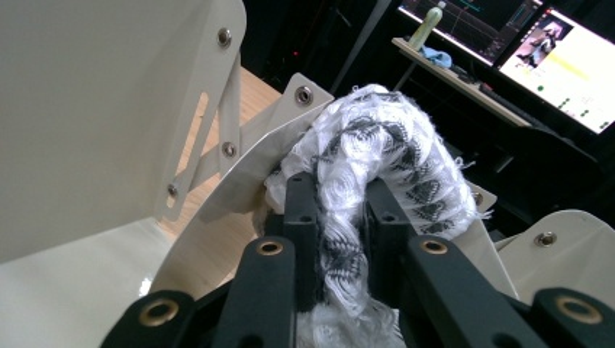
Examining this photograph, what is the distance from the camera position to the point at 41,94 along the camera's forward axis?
0.429ft

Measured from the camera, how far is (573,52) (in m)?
1.511

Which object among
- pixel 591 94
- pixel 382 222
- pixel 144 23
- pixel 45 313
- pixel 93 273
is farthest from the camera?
pixel 591 94

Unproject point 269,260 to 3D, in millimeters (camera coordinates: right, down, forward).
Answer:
(-8, 17, 64)

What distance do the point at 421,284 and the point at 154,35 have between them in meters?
0.155

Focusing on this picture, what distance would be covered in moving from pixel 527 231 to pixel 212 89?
18.1 centimetres

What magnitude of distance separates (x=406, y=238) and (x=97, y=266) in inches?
7.74

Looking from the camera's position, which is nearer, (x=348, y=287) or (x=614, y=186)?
(x=348, y=287)

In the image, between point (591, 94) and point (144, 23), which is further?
point (591, 94)

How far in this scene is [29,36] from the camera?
11.7 cm

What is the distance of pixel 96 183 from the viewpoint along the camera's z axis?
181 millimetres

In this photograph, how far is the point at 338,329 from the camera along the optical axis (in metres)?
0.080

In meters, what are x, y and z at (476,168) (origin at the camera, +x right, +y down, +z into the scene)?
(0.929, -0.026, 1.722)

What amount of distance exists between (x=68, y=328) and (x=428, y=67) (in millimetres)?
1527

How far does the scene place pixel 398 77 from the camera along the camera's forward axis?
1.884 m

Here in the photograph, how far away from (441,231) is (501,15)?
1919 millimetres

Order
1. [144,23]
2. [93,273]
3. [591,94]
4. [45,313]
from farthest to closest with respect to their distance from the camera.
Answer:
[591,94], [93,273], [45,313], [144,23]

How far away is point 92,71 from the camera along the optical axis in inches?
5.48

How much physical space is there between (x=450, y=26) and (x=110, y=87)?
6.269 ft

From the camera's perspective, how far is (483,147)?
1.599 m

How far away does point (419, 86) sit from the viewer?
1.849 m

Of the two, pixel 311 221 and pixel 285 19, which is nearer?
pixel 311 221

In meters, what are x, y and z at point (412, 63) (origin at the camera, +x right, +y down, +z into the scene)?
(0.597, -0.626, 1.777)
